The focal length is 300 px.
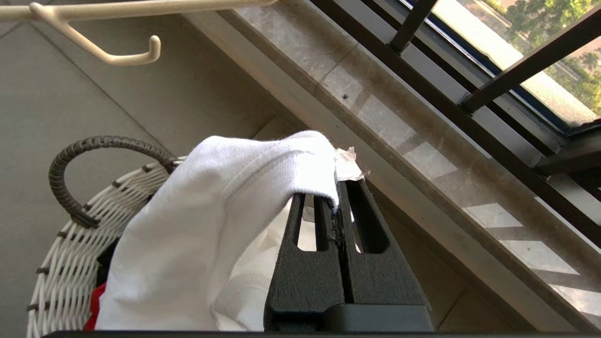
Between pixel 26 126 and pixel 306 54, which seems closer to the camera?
pixel 306 54

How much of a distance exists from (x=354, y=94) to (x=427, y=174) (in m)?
0.157

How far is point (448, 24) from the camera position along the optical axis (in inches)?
15.80

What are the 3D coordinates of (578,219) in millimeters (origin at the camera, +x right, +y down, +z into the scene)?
(356, 65, 394)

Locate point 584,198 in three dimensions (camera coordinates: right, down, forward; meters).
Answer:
(0.359, 0.037, 0.389)

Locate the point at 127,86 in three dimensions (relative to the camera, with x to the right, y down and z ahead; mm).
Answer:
(-405, -194, 710)

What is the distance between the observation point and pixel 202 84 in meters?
0.724

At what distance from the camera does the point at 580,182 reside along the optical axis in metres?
0.390

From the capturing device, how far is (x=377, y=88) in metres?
0.461

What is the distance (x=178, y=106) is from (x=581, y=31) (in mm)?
690

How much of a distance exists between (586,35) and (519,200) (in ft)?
0.825

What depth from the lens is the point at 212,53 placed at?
713 mm

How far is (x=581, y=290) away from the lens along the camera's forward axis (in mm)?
420

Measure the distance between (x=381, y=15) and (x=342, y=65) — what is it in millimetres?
85

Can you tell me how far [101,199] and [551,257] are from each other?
0.590 m

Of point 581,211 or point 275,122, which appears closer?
point 581,211

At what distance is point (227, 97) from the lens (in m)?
0.721

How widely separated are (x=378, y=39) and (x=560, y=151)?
0.269 m

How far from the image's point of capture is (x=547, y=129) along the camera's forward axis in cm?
40.1

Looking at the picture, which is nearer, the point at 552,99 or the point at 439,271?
the point at 552,99

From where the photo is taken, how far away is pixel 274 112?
0.713 m
